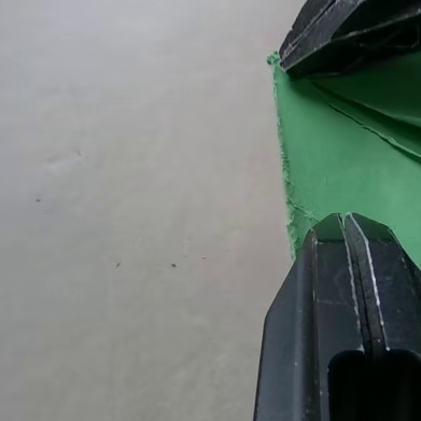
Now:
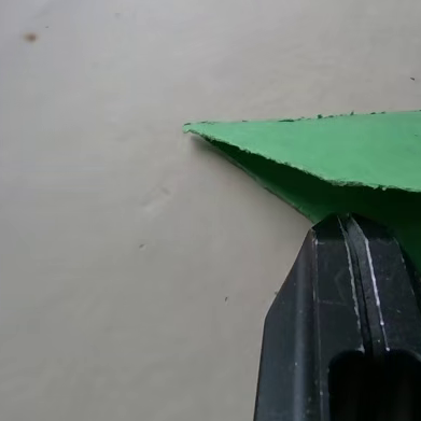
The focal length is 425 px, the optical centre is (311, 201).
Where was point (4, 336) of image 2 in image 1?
out of view
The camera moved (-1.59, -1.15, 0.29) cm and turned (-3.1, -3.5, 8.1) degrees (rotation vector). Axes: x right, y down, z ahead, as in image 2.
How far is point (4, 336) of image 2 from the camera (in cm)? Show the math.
Match in image 1: out of view, so can't triangulate
Depth by eye ≈ 9.1 cm
